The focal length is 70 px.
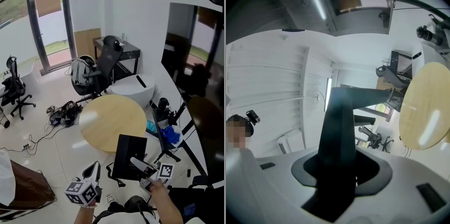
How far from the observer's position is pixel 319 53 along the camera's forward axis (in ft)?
5.32

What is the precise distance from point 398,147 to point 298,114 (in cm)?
275.8

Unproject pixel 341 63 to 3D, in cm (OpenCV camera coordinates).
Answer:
(12.2, -179.3, 212.4)

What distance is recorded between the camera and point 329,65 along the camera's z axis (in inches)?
89.39

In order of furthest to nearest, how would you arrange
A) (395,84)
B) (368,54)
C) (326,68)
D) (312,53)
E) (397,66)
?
1. (326,68)
2. (312,53)
3. (368,54)
4. (395,84)
5. (397,66)

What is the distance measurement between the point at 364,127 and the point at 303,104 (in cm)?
191.3

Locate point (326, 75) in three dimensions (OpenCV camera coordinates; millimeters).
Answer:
(-459, -1393, 2333)

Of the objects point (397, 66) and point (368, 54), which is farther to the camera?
point (368, 54)

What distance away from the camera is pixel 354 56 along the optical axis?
1445 millimetres

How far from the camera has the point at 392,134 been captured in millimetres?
1613

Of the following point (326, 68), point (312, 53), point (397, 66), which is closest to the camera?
point (397, 66)

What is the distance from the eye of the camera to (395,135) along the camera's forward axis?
142.5 cm

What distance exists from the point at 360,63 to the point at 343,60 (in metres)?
0.57

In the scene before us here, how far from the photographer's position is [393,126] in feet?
5.72

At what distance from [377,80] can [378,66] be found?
1.798 feet

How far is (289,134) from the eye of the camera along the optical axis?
1.58 m

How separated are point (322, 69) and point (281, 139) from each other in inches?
94.86

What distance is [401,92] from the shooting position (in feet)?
2.54

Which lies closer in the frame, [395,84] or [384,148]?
[395,84]

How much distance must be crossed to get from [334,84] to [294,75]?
1.65 metres

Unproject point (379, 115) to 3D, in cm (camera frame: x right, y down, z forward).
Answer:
(170.4, 14.5, 248.8)

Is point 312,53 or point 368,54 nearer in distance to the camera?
point 368,54

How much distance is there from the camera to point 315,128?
2.82 metres
